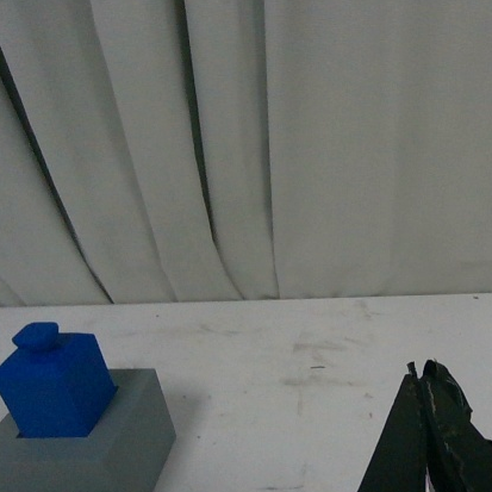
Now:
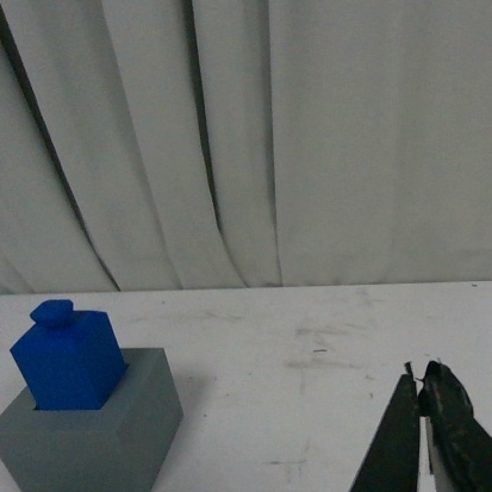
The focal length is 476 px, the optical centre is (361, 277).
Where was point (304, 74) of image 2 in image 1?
[301, 83]
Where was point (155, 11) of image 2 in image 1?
[147, 19]
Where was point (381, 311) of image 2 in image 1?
[381, 325]
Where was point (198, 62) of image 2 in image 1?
[192, 71]
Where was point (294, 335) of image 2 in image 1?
[292, 350]
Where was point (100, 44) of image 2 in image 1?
[90, 53]
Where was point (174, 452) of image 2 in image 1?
[166, 476]
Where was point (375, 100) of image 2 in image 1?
[375, 110]
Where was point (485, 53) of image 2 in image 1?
[488, 61]
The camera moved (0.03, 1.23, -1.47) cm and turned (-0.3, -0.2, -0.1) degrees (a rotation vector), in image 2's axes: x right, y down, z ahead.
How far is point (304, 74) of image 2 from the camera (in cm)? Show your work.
Same point in image 1: (301, 83)
Lens distortion: small
With the camera's turn undone = (301, 83) rotated by (0.3, 0.2, 0.1) degrees = (303, 80)
Disparity in y = 80 − 74 = 6 px, too small to triangulate
Estimated depth ≈ 45.9 cm
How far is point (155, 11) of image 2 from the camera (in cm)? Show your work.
Same point in image 1: (147, 19)
Lens distortion: small
With the camera's turn undone = (147, 19) rotated by (0.3, 0.2, 0.1) degrees = (149, 16)
Disparity in x = 149 − 155 = -6 px, too small to triangulate
Estimated depth ≈ 41.7 cm
